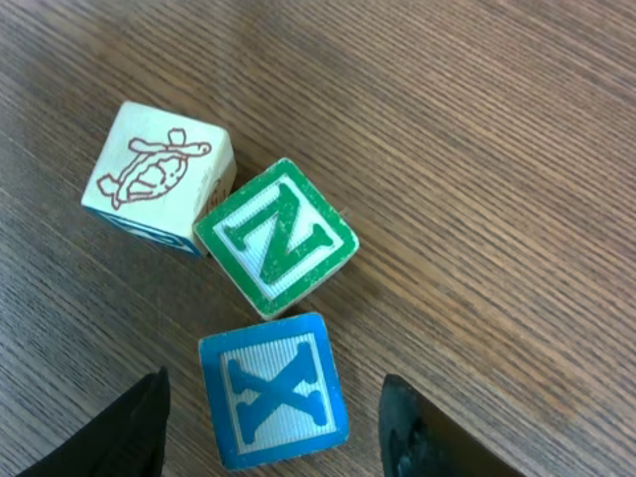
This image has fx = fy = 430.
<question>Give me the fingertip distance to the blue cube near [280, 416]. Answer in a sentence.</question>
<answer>It measures 0.2 inches.</answer>
